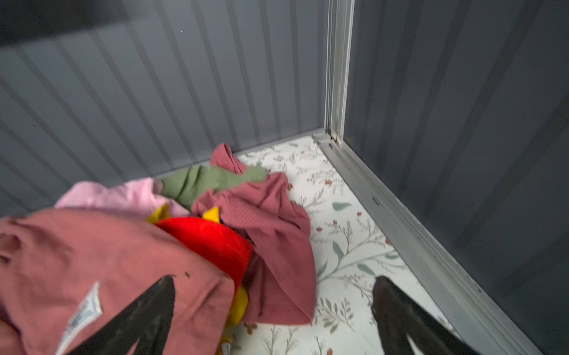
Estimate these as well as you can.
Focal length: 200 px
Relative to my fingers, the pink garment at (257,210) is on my left.
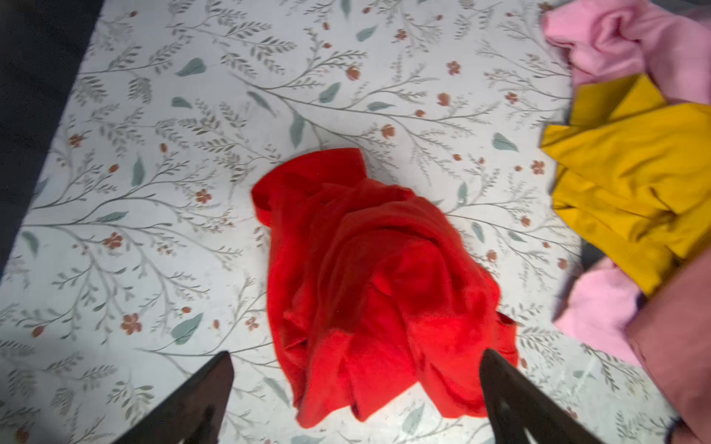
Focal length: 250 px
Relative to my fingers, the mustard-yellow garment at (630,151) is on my right.
